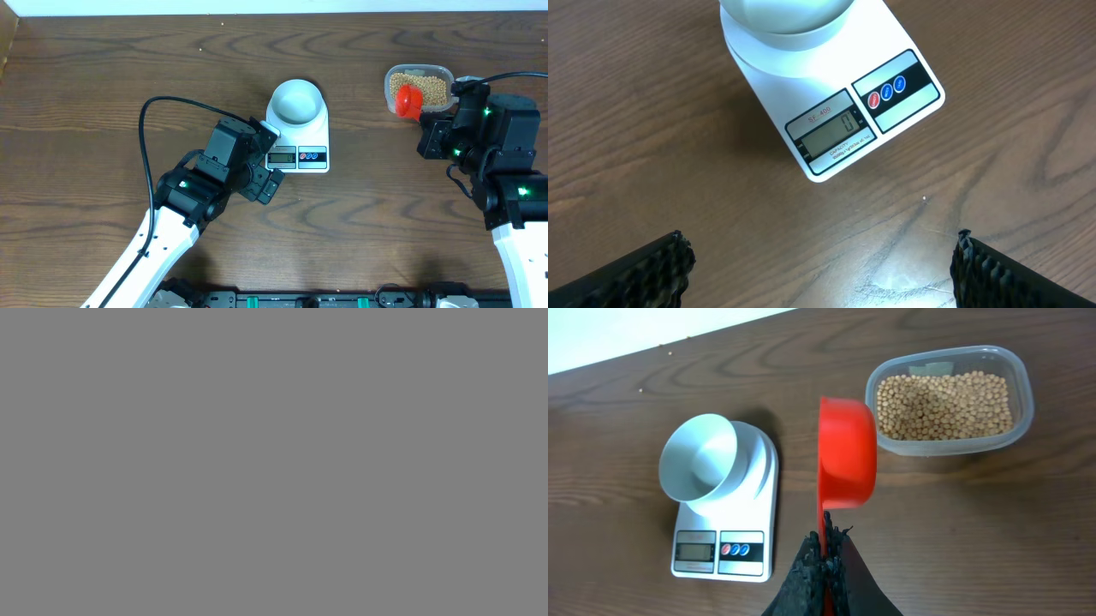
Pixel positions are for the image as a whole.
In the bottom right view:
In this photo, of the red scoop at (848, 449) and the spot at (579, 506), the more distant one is the spot at (579, 506).
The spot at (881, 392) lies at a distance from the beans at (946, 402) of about 73 mm.
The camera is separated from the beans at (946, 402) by 310 mm.
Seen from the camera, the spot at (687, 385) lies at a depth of 532 mm.
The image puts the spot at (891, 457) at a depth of 359 mm.
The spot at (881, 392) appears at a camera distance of 330 mm.
